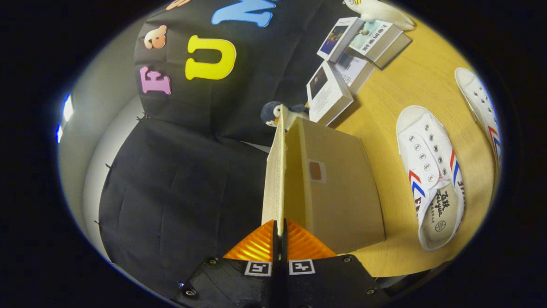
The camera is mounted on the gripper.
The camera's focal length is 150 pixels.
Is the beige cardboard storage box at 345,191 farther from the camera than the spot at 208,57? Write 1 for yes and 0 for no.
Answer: 0
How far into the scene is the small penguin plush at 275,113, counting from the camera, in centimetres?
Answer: Approximately 50.8 cm.
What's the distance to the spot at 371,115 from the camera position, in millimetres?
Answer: 301 mm or so.
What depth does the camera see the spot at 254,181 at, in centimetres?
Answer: Around 102.7 cm.
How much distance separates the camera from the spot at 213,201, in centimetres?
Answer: Its depth is about 84.1 cm.
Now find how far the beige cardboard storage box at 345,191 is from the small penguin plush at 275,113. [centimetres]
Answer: ~39.0 cm
